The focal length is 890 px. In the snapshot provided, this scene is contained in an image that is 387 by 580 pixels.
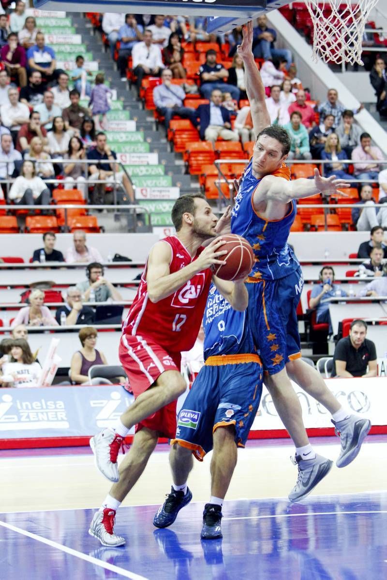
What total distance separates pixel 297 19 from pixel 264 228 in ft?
57.6

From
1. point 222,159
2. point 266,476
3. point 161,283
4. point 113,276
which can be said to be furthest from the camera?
point 222,159

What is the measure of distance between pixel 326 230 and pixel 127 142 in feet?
15.7

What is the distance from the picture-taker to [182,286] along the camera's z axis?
5.27m

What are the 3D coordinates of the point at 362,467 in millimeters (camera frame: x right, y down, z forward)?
(1569, 1647, 8281)

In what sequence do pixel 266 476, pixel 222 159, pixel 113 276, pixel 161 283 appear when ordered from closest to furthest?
pixel 161 283 → pixel 266 476 → pixel 113 276 → pixel 222 159

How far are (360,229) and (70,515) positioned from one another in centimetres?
1088

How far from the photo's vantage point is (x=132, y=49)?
760 inches

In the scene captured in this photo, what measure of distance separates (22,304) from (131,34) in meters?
8.90

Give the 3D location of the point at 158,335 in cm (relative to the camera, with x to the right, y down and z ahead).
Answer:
(-22, 29, 554)

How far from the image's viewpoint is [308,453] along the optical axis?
5.99 m

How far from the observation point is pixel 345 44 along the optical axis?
6.84 metres

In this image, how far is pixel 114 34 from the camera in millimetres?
19766

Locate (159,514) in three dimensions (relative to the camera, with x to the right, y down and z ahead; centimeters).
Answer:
(-22, 143, 566)

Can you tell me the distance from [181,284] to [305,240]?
34.6 ft

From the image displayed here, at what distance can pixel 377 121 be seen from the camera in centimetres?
2009

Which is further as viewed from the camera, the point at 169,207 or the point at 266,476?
the point at 169,207

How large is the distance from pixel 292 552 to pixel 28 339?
306 inches

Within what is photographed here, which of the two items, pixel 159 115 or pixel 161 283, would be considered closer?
pixel 161 283

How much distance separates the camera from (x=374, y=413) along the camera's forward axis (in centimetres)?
1071

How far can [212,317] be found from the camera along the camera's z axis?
579 cm

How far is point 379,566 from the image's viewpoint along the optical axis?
4.48m

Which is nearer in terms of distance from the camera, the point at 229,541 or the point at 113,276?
the point at 229,541
